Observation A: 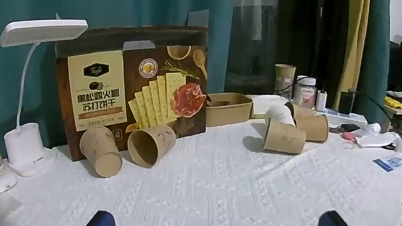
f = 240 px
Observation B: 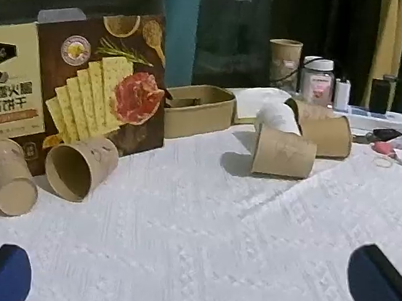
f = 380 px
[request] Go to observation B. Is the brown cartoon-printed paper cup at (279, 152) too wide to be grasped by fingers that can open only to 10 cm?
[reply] nope
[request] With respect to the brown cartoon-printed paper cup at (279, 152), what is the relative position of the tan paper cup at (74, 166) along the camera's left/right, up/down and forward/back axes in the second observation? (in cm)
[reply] left: 28.0 cm, down: 1.8 cm and back: 2.3 cm
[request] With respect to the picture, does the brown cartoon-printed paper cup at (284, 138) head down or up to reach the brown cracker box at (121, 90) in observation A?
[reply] up
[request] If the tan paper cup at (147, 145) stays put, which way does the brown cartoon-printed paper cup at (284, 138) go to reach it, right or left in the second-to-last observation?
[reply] left
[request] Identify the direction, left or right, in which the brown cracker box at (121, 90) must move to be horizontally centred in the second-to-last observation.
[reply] right
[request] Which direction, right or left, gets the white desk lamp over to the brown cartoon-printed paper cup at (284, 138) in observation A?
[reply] right
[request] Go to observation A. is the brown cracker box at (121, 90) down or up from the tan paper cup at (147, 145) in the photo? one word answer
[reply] up
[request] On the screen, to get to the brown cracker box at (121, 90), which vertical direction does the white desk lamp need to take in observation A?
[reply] up
